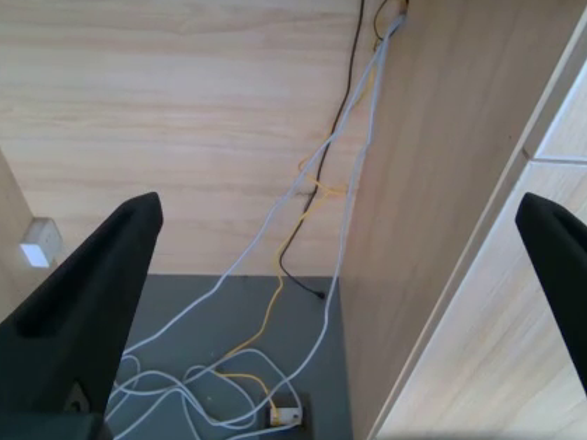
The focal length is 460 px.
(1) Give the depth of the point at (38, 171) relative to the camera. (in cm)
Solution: 98.3
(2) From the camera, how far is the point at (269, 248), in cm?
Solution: 114.3
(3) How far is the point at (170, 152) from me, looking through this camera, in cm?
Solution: 94.1
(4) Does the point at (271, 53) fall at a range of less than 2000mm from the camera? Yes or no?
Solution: yes
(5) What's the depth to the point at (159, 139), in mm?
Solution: 922
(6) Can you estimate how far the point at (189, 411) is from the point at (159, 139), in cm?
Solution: 56.5
